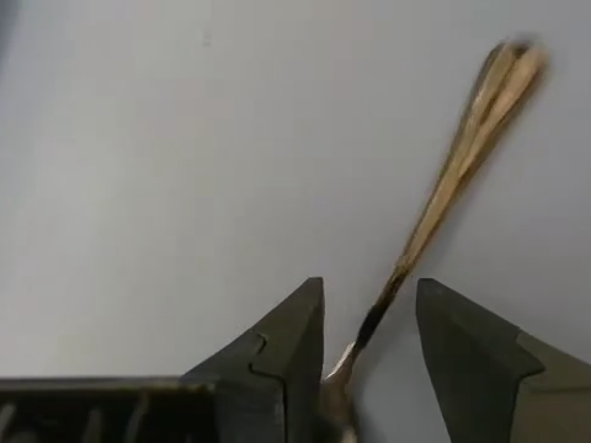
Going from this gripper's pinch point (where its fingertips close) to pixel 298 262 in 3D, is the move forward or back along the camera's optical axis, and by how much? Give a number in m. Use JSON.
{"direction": "forward", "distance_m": 0.020}

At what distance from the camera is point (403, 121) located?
0.124 m

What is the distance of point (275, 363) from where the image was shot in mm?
62

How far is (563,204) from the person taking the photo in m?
0.107

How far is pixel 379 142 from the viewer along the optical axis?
0.126 meters

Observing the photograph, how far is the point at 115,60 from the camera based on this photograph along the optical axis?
6.31 inches

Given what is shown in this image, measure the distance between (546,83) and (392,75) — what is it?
4.7cm

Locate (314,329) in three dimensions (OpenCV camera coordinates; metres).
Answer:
(0.004, 0.022, 0.083)

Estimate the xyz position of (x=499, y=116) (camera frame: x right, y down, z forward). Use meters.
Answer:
(0.061, -0.032, 0.114)

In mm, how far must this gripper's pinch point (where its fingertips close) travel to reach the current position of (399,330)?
17

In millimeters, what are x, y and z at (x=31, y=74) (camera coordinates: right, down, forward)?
(-106, -59, 171)

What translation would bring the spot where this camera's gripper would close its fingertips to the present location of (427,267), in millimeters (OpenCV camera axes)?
(18, -6, 8)

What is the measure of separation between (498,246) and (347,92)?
6.8cm

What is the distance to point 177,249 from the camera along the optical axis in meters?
0.140

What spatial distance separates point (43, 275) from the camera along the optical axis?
154 millimetres

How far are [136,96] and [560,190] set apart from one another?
148mm

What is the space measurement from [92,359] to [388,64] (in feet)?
0.464

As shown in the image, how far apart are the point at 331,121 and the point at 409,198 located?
0.120 feet

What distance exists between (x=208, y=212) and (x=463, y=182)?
0.274 feet

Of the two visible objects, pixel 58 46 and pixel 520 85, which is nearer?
pixel 520 85

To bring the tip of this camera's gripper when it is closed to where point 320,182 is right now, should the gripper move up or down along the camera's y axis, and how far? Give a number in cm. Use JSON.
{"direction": "up", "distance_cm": 3.3}

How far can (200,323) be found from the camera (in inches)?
5.28

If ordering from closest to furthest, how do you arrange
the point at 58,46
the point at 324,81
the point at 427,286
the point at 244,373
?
the point at 244,373, the point at 427,286, the point at 324,81, the point at 58,46

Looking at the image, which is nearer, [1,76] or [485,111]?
[485,111]

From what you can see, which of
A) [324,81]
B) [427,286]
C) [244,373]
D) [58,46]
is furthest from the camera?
[58,46]

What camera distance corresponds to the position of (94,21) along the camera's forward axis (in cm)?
16.6

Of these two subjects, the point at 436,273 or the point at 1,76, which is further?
the point at 1,76
